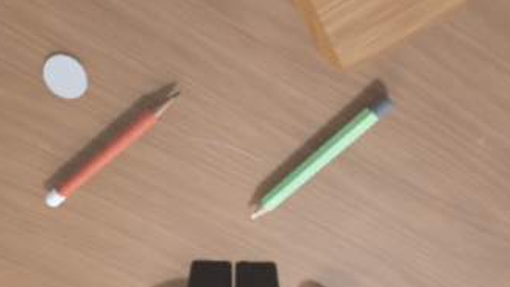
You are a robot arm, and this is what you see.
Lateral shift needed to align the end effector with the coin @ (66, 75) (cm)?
10.0 centimetres to the left.
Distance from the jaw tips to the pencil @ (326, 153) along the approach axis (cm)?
11.5 centimetres.
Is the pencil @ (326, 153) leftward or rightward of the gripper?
Right.
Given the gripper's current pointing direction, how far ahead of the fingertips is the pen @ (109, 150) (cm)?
11.6 centimetres.
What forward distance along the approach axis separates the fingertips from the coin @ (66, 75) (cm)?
12.4 centimetres.
